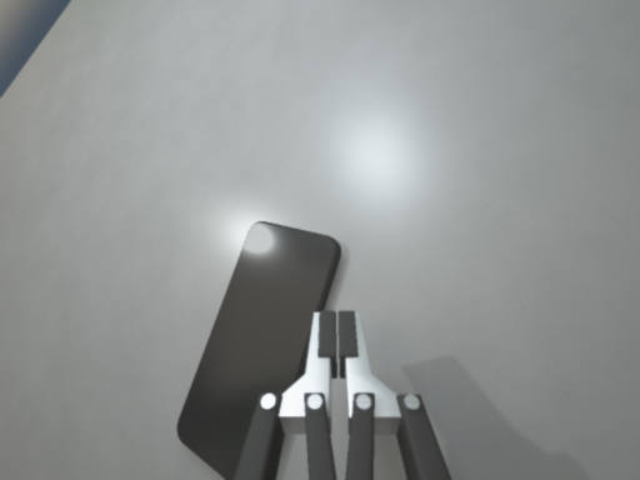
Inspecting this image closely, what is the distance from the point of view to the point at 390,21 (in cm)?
21.6

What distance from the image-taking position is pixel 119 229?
285 millimetres

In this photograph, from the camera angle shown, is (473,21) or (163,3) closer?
(473,21)

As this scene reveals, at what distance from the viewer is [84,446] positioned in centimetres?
22.2

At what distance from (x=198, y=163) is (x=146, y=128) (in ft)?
0.365

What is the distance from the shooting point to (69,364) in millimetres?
258

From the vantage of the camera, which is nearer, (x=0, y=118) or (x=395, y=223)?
(x=395, y=223)

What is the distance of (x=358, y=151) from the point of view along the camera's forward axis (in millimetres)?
196

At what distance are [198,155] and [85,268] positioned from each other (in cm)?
16.6

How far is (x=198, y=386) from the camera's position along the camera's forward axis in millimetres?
185

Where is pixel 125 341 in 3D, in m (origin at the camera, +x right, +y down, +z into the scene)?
(-0.161, 0.084, 0.236)

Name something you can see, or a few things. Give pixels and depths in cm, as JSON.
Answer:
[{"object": "phone", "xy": [256, 338], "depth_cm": 17.8}]

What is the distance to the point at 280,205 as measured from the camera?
0.689 feet

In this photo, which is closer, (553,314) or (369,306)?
(553,314)

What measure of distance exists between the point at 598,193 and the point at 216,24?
1.241 feet

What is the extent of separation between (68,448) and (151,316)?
0.404 ft

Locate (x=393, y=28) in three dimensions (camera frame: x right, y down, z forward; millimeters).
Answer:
(55, -159, 214)

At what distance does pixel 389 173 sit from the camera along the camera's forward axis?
0.595 feet
